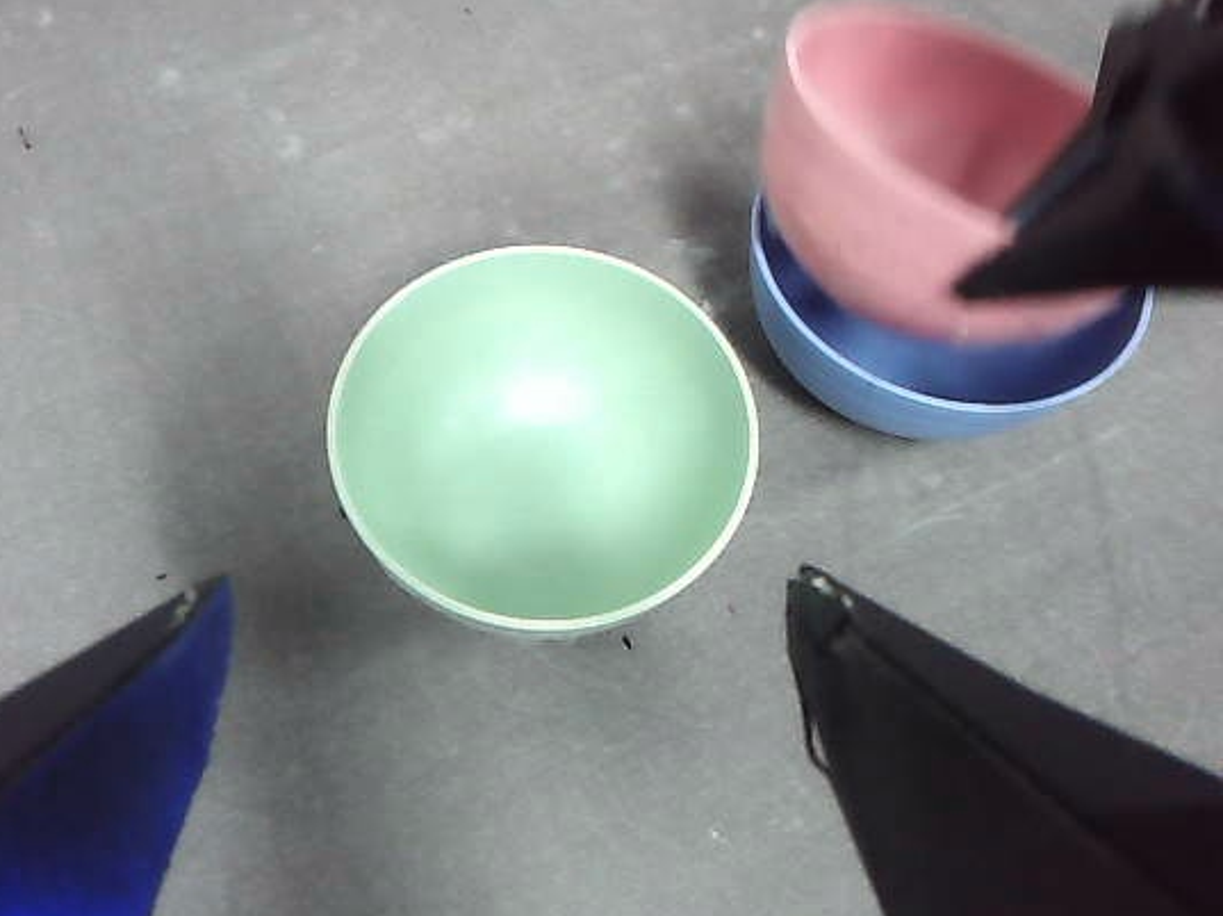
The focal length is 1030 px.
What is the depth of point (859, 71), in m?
0.400
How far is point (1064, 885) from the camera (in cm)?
7.9
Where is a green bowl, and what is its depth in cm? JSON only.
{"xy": [543, 415], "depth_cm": 43.2}
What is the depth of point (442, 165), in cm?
51.4
